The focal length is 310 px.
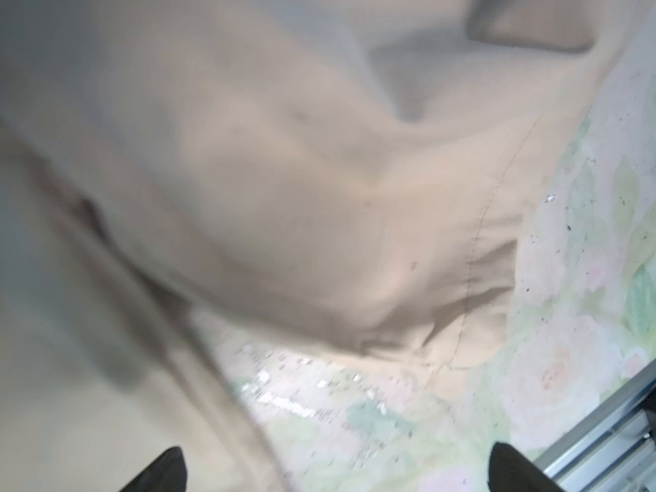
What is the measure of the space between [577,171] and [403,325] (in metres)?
0.136

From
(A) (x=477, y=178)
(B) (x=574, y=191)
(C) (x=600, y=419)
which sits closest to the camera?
(A) (x=477, y=178)

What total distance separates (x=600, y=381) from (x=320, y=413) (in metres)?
0.206

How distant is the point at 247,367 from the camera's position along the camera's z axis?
152mm

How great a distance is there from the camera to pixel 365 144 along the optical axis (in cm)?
14.5

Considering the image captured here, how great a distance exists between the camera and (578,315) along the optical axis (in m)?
0.197

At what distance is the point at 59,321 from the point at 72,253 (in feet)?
0.093

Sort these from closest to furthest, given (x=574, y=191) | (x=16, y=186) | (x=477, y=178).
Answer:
(x=16, y=186)
(x=477, y=178)
(x=574, y=191)

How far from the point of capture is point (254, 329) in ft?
0.493

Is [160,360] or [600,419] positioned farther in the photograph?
[600,419]

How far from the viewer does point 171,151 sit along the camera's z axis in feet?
0.438

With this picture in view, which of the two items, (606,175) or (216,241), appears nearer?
(216,241)

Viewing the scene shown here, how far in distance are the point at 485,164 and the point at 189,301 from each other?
0.528 feet

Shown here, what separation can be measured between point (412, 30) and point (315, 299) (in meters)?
0.123

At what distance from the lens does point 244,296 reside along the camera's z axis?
0.147 metres

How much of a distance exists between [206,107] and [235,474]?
0.545 feet

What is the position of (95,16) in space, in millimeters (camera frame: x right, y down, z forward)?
(-85, -78, 125)

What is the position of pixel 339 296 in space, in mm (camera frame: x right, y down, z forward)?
(6, 25, 157)

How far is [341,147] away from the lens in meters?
0.145

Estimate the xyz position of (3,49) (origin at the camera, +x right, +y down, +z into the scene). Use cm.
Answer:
(-11.4, -6.5, 12.0)

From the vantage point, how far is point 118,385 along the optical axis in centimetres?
13.9

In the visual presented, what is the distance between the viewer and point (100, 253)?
0.133 meters
